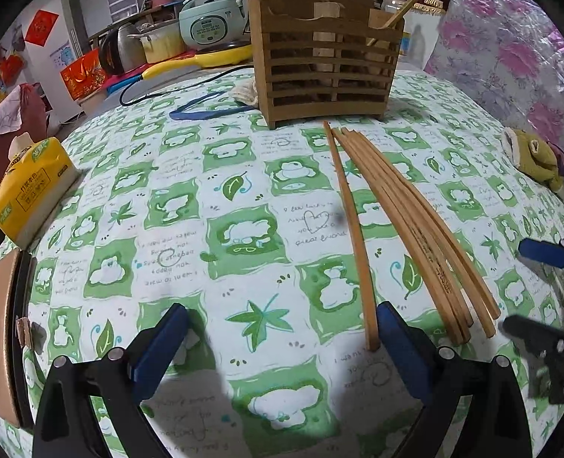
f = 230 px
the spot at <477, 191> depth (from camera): 167 mm
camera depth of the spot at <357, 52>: 169 mm
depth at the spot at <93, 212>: 157 mm
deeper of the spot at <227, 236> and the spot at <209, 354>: the spot at <227, 236>
